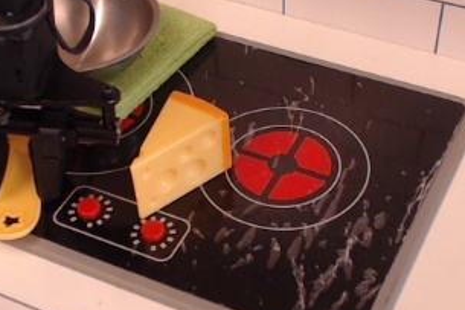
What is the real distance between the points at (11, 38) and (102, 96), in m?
0.052
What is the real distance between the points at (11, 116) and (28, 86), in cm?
3.0
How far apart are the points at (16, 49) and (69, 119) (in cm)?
5.1
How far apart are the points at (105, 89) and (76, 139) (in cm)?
3.1
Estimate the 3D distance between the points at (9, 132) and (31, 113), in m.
0.014
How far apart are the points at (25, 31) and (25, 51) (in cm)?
1.3
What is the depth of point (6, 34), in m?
0.401
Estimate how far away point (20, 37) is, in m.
0.410
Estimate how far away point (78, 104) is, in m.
0.439
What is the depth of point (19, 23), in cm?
40.1
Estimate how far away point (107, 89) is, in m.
0.446
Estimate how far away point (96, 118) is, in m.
0.457
